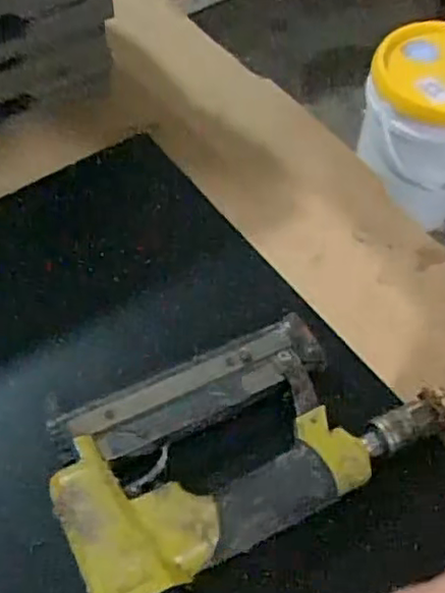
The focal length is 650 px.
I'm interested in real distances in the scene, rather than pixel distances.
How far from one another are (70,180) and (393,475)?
1.033 feet

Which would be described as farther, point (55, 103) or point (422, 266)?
point (55, 103)

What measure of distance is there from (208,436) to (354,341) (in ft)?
0.405

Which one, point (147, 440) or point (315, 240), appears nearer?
point (147, 440)

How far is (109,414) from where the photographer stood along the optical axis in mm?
379

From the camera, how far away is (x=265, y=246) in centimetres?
49.0

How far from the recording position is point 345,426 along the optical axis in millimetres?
390

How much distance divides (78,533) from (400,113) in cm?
124.4

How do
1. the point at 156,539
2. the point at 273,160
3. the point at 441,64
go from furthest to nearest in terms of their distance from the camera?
the point at 441,64, the point at 273,160, the point at 156,539

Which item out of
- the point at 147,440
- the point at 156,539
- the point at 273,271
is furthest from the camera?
the point at 273,271

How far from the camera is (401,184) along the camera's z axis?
1510 millimetres

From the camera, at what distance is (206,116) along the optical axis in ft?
1.884

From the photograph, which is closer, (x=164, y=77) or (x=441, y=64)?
(x=164, y=77)

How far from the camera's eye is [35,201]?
0.490 m

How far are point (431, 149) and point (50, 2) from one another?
3.639 ft

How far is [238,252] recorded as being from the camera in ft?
1.582

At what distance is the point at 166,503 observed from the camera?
13.80 inches

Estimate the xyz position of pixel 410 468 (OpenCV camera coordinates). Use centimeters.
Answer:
(11.3, 10.4, 38.5)

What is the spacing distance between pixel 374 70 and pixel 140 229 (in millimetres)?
1095

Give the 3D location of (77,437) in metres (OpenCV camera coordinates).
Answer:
(-0.083, 0.082, 0.366)

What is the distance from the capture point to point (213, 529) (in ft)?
1.130

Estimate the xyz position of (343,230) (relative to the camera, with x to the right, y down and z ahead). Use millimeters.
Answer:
(91, -47, 499)

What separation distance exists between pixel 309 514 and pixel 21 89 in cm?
38.4
